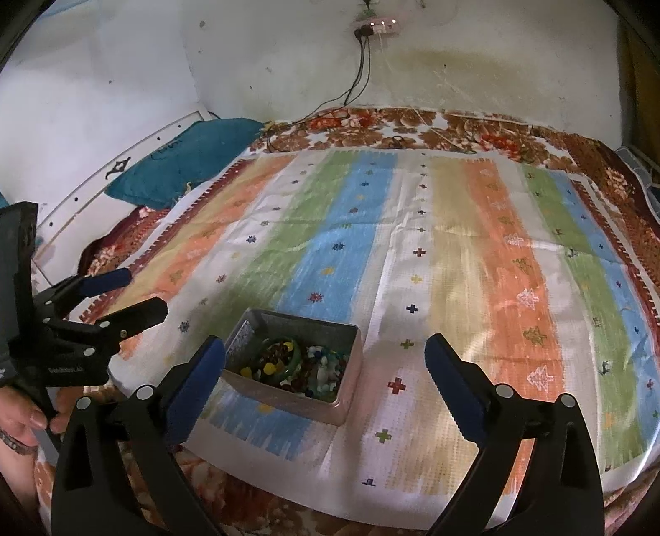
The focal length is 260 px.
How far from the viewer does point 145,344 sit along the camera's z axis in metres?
0.345

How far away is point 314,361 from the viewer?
0.967ft

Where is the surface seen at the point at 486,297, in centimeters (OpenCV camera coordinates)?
(22.8, 4.2, 32.4)

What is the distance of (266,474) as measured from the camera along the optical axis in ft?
0.637

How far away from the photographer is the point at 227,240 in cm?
52.8

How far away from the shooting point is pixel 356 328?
25.7 centimetres

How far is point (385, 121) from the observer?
2.876 feet

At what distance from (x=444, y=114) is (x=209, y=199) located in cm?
89.4

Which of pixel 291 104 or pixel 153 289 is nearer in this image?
pixel 153 289

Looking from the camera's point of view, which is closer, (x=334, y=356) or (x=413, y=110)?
(x=334, y=356)

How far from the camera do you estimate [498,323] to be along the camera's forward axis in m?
0.291

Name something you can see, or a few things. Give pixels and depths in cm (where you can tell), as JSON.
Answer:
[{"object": "floral bedspread", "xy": [413, 126], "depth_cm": 81.6}, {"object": "wall socket", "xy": [378, 24]}, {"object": "teal pillow", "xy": [183, 163], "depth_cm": 77.0}, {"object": "small grey rectangular tin", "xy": [245, 331], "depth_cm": 29.6}, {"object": "striped cloth", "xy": [475, 256], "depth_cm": 37.7}, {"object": "green bangle", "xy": [296, 356]}]

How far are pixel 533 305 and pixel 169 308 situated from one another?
60.7 cm

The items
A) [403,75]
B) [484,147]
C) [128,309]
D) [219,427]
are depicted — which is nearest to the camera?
[128,309]

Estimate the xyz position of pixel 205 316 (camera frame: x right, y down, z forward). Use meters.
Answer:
(-0.200, 0.078, 0.375)

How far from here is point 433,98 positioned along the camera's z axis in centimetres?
79.1

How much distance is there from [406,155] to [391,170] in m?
0.118

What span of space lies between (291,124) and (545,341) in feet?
3.803
